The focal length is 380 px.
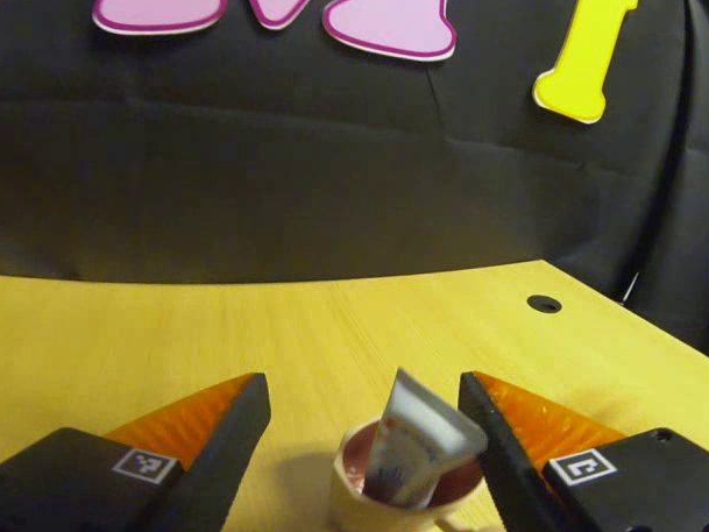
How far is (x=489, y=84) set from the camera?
0.356 metres

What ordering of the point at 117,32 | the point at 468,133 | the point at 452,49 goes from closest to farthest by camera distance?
the point at 117,32 → the point at 452,49 → the point at 468,133

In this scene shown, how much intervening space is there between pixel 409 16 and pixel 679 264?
0.751m

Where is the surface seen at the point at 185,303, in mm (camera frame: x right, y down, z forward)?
(-196, 54, 403)

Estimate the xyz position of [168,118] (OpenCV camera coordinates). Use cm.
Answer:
(-17.9, -15.2, 29.5)

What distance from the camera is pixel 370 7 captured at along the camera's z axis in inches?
10.60

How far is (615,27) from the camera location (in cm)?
32.7

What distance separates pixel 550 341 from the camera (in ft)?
1.326

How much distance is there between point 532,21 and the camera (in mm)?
309

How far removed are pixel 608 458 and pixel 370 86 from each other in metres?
0.372

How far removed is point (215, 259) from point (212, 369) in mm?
158

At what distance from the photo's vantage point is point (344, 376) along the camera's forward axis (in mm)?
339

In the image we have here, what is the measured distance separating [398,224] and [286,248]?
0.457 feet

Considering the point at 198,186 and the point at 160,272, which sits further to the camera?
the point at 160,272

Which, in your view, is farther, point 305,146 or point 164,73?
point 305,146

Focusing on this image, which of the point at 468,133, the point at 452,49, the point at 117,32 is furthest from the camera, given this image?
the point at 468,133

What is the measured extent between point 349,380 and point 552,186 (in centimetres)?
41.1

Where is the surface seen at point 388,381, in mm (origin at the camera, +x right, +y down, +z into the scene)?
(31, 125, 338)

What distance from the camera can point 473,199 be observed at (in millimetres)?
456

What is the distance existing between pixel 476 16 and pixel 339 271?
1.266 ft

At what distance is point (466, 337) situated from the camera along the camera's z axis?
0.408 meters

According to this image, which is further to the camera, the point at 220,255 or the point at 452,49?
the point at 220,255

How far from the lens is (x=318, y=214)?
1.351 ft
